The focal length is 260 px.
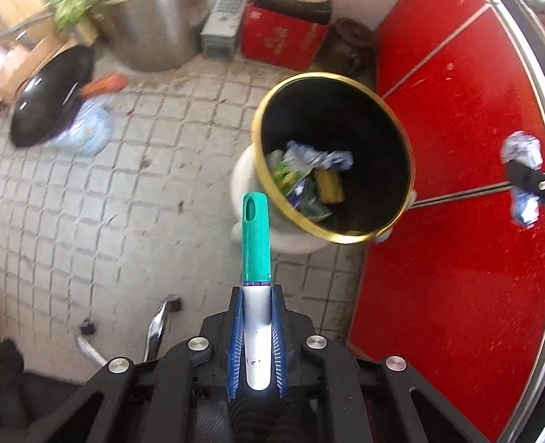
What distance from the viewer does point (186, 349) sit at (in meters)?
0.07

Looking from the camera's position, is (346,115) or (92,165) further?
(92,165)

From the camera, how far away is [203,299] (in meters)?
0.75

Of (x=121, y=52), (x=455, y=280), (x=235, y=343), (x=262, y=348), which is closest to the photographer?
(x=235, y=343)

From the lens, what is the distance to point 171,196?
0.76 meters

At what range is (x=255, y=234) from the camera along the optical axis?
4.93 inches

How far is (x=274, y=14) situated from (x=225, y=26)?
194 millimetres

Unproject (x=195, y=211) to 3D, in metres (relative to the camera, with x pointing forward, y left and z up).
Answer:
(0.771, 0.239, 0.031)

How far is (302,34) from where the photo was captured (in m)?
0.66

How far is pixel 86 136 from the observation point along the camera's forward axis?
59.3 centimetres

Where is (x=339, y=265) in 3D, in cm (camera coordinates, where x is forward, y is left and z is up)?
(82.9, -22.4, -14.4)

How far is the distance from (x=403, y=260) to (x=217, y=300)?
0.55 meters

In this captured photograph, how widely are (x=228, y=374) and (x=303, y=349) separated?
2.6 cm

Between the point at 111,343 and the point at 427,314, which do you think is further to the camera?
the point at 111,343

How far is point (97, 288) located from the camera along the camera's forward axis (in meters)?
0.69

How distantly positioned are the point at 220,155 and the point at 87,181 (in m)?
0.48

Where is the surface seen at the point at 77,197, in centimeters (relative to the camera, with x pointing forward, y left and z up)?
(70.3, 67.3, 9.2)

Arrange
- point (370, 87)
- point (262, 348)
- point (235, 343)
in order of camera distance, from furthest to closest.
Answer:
point (370, 87)
point (262, 348)
point (235, 343)

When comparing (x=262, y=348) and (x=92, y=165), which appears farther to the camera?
(x=92, y=165)

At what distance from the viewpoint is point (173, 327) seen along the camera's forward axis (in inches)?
28.56

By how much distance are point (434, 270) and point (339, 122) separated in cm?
34.0

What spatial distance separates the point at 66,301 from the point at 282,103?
92.3 centimetres

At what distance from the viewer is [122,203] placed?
733 millimetres
